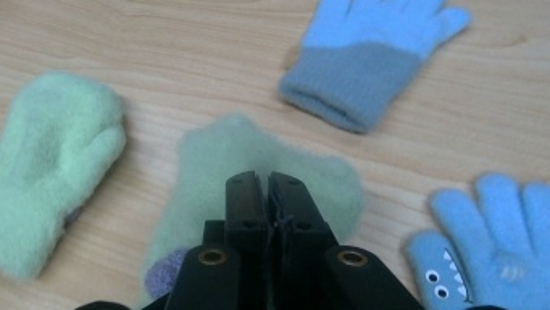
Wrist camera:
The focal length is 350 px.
(1) Reading the scene left to right like a line of text, which comes first, the blue glove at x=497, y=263 or the green mitten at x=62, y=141?
Solution: the green mitten
(2) If the green mitten is towed to the left on screen, is it being pulled toward the grey-blue cuff?
Solution: no
(3) Horizontally in the camera view, the space between the grey-blue cuff and the blue glove lies on which side of the blue glove, left or right?
Solution: left
(4) If the screen darkens row by row starting at the top, which of the blue glove or the green mitten goes dark first?
Solution: the green mitten
